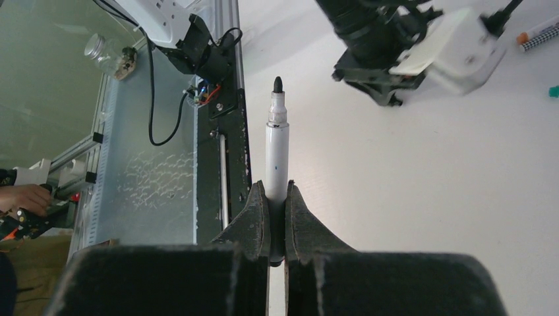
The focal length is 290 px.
Q1. The surface at (x=124, y=175) and the surface at (x=343, y=142): distance?
A1. About 54.7 cm.

Q2. Could you estimate how far the surface at (x=213, y=218) is from the camera?
A2. 48.6 cm from the camera.

Q3. What's the extra depth of the surface at (x=41, y=96) beyond the surface at (x=503, y=254)?
A3. By about 112.2 cm.

